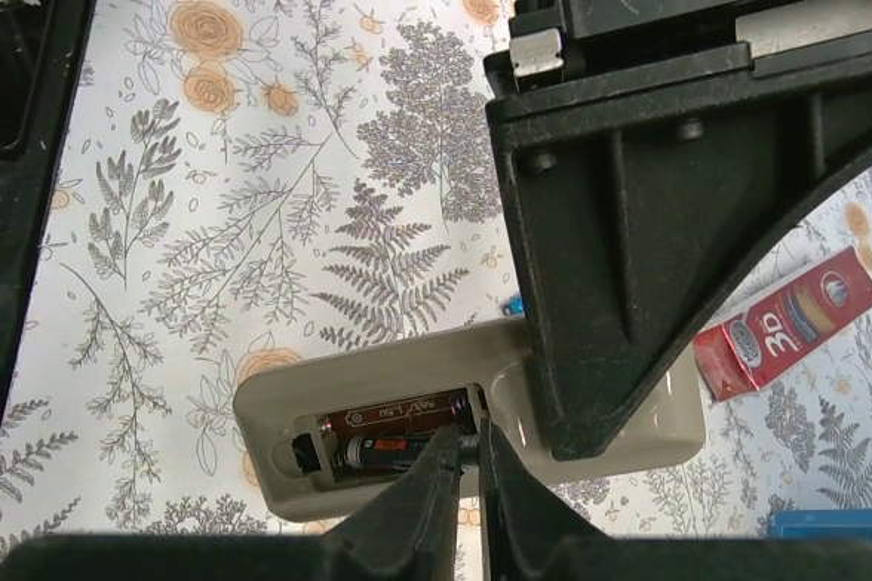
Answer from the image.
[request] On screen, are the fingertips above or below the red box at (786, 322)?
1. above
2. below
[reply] 2
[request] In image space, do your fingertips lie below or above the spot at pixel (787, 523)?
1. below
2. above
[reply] 2
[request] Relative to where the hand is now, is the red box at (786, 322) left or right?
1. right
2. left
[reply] 1
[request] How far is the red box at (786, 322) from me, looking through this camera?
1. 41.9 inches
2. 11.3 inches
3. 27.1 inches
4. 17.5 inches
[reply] 4
